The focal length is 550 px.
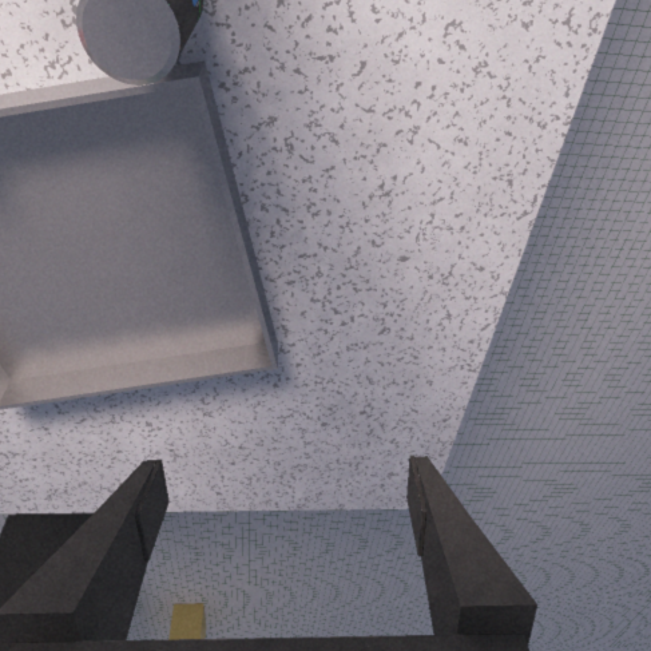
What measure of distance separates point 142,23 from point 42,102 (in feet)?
0.498

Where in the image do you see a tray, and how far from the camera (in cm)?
(102, 242), 51.4 cm

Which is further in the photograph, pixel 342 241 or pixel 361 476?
pixel 361 476

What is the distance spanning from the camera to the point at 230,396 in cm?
65.9

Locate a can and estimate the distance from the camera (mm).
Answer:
(141, 16), 286 mm

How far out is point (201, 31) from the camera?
41.2 centimetres

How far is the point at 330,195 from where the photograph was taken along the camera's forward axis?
0.503 metres

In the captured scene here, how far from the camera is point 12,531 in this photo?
168.3cm

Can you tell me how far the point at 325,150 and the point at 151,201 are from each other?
6.32 inches

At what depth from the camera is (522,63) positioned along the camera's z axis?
0.441m

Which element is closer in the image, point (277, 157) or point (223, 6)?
point (223, 6)

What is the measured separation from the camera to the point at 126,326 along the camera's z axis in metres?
0.579

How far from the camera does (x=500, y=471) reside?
7.543 ft

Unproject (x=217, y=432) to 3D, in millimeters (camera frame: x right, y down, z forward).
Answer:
(-137, 136, 699)

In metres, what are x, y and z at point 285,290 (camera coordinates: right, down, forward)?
(-0.041, -0.036, 0.566)

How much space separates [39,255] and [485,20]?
436 mm

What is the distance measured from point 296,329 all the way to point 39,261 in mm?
259

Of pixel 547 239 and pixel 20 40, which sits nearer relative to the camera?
pixel 20 40

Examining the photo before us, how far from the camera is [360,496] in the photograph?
810 mm
